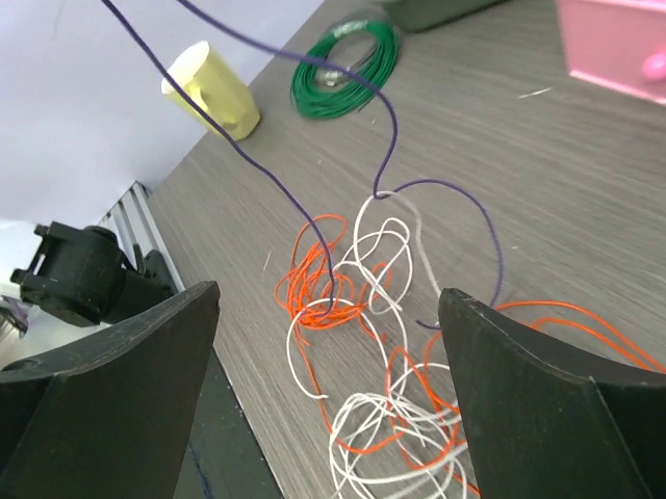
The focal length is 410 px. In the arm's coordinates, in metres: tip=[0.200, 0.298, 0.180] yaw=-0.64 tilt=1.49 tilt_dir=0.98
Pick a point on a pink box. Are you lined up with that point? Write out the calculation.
Pink box: pixel (614, 38)
Spot straight below the gripper: (461, 397)
Error right in the picture ≈ 0.157 m
Error up in the picture ≈ 0.201 m
Picture right, in the arm's axes = (cos(yaw), sin(yaw)) = (cos(-0.64), sin(-0.64)) = (0.802, -0.597)
Picture up, in the arm's axes = (-sin(yaw), cos(yaw)) = (0.597, 0.802)
Move = error right * picture right + error up * picture up = 0.157 * (0.802, -0.597) + 0.201 * (0.597, 0.802) = (0.246, 0.067) m
Target = tip + move = (0.200, 0.298) + (0.246, 0.067) = (0.446, 0.365) m
Length of the move = sqrt(0.246^2 + 0.067^2) = 0.255 m
Lined up (within 0.02 m)? 0.255 >= 0.02, so no
